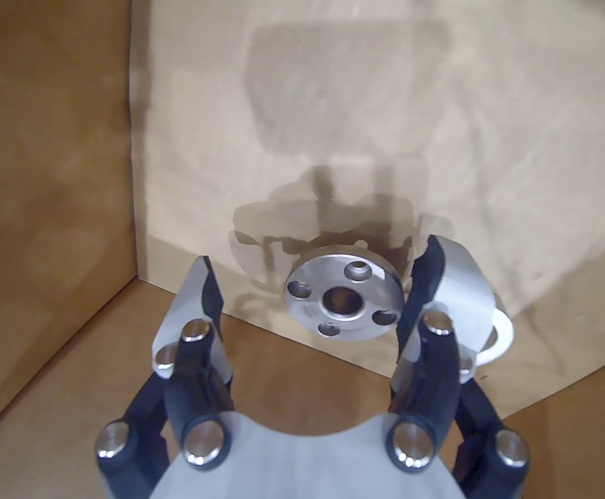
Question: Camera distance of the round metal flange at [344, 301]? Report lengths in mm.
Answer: roughly 121 millimeters

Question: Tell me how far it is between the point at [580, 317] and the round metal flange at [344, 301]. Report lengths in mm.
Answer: roughly 126 millimeters

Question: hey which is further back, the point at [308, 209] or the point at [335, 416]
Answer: the point at [335, 416]

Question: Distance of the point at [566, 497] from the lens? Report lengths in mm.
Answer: roughly 127 millimeters

